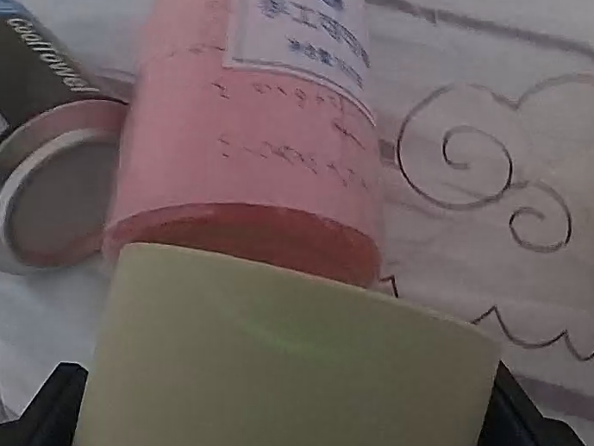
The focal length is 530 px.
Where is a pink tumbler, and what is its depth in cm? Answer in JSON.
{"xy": [252, 145], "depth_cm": 10.2}
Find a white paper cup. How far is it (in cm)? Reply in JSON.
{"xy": [276, 445], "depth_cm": 6.9}
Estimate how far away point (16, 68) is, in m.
0.136
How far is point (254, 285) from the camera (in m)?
0.072
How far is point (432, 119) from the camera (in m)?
0.167
